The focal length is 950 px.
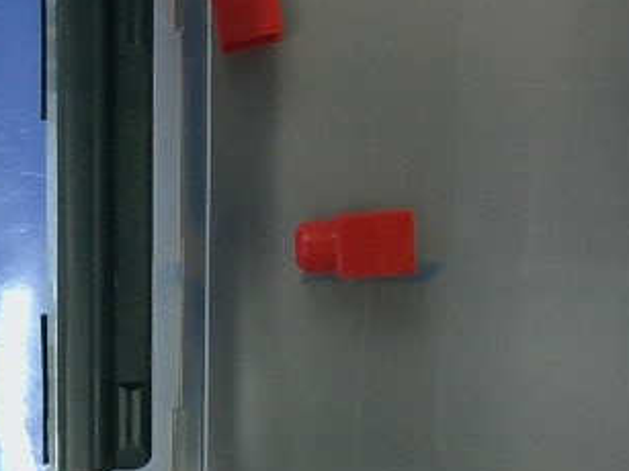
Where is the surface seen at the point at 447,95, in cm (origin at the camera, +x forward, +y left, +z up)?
(49.7, -6.8, 7.2)

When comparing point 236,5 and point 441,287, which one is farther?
point 441,287

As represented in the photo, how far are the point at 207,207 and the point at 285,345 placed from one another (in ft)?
0.270

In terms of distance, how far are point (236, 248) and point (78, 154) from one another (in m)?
0.183

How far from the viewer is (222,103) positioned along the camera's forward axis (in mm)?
490

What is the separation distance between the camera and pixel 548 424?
1.656 feet

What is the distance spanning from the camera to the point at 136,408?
327 mm

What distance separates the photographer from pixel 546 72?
0.501m

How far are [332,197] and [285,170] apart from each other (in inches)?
1.10

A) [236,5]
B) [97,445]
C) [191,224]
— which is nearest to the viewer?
[97,445]

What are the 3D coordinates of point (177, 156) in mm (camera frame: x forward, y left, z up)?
(486, 71, 41)

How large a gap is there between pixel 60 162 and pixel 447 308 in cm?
24.8

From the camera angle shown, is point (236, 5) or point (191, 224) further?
point (191, 224)

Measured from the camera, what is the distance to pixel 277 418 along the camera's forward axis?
495 mm

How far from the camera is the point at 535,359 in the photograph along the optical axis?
0.504 metres

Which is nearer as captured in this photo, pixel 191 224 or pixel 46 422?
pixel 46 422

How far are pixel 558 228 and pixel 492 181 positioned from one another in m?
0.042

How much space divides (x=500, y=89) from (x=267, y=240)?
14.3 centimetres

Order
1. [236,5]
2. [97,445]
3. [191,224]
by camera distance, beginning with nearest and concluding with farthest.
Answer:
[97,445] → [236,5] → [191,224]

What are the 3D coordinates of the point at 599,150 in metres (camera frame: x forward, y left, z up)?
(0.503, -0.146, 0.043)

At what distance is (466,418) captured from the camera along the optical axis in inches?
19.75

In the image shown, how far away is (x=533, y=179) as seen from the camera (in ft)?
1.645

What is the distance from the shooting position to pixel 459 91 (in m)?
0.498
